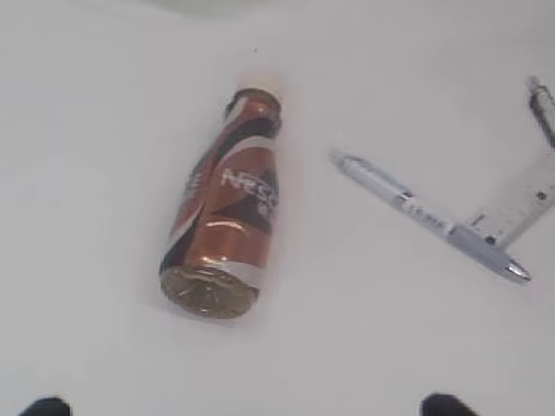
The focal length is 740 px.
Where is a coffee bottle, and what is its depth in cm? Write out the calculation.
Pixel: (226, 204)
Endpoints: (186, 188), (275, 217)
Apparent size = √((275 − 186)² + (217 − 188)²) = 94 px
Real size ≈ 5.5 cm
Distance = focal length × real size / apparent size = 740 × 5.5 / 94 = 43.3 cm
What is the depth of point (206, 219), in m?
0.411
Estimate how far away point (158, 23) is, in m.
0.553
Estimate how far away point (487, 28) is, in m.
0.576
